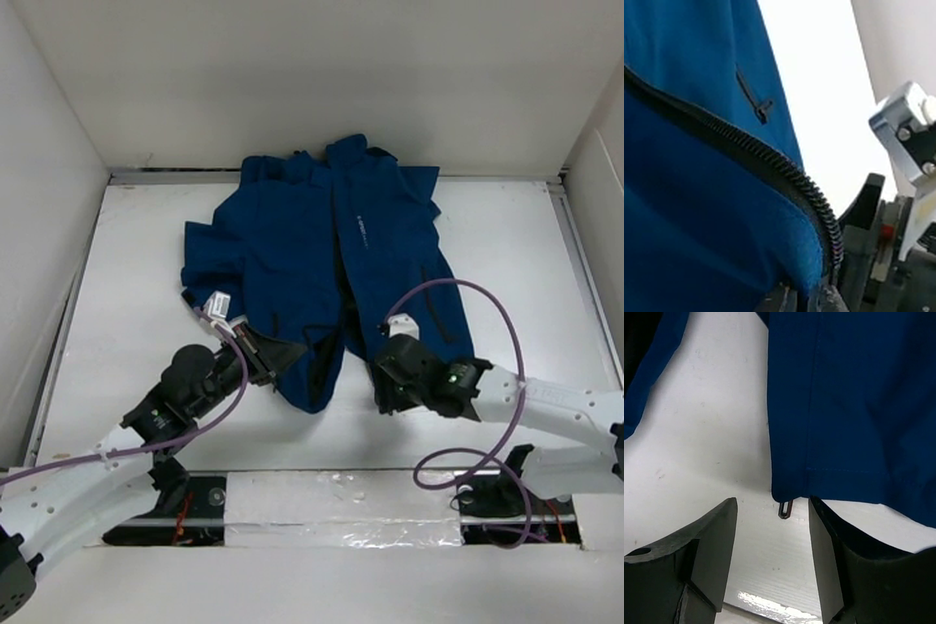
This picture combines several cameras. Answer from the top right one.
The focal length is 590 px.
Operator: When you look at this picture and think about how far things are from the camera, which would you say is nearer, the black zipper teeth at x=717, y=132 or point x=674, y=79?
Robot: the black zipper teeth at x=717, y=132
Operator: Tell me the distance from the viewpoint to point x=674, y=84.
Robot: 368 mm, roughly.
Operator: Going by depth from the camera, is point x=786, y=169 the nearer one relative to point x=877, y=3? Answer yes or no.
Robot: Yes
